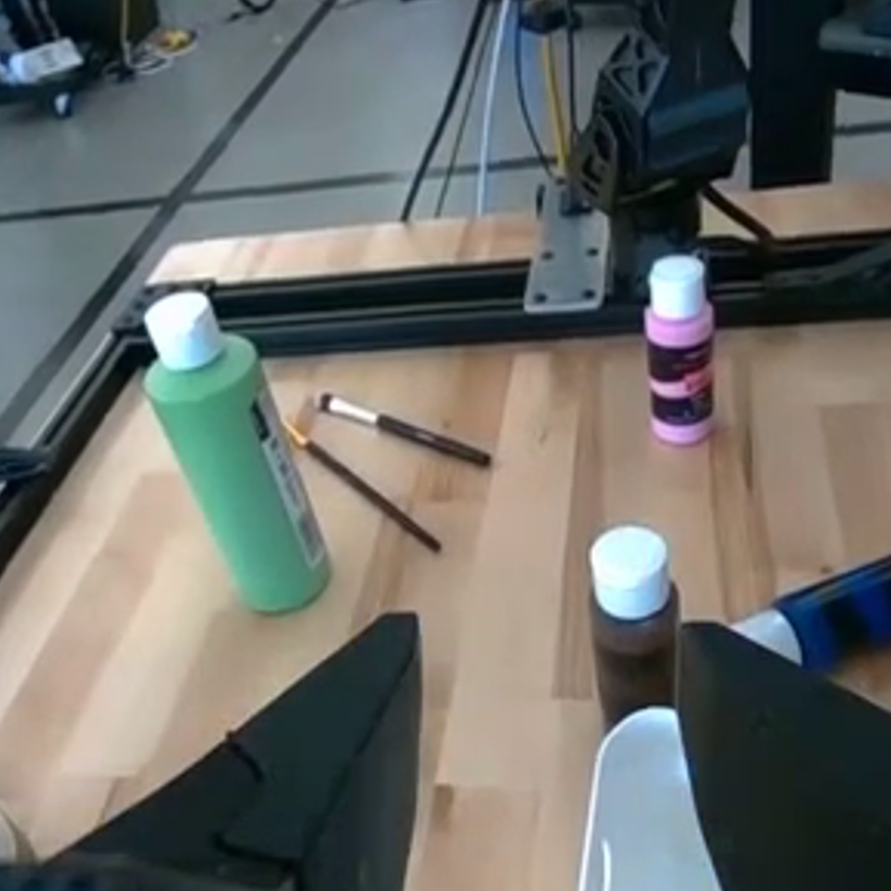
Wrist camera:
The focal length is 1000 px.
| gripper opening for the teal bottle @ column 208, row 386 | 46 millimetres |
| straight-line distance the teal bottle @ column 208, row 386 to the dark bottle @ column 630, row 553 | 187 millimetres |
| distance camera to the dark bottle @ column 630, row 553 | 352 millimetres |
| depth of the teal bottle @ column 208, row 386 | 414 millimetres |
